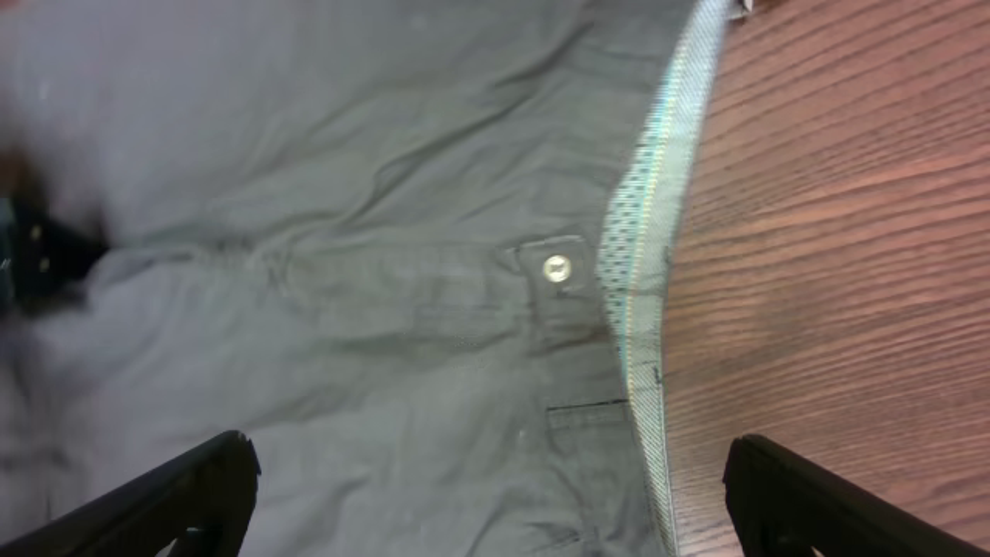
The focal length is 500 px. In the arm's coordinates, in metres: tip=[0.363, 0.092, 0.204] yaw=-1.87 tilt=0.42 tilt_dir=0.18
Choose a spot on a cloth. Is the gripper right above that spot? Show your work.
Cloth: at (337, 161)
Going straight down, the gripper lands at: (563, 314)
Error right in the picture ≈ -0.149 m
Error up in the picture ≈ 0.096 m
Picture right, in the arm's axes = (cos(yaw), sin(yaw)) = (cos(-1.87), sin(-1.87)) = (-0.295, -0.956)
Picture up, in the arm's axes = (-sin(yaw), cos(yaw)) = (0.956, -0.295)
Move = error right × picture right + error up × picture up = -0.149 × (-0.295, -0.956) + 0.096 × (0.956, -0.295) = (0.136, 0.114) m
New position = tip + move = (0.363, 0.092) + (0.136, 0.114) = (0.499, 0.206) m
Length of the move = √(0.136² + 0.114²) = 0.177 m
Lined up (within 0.02 m)? 0.177 ≥ 0.02, so no
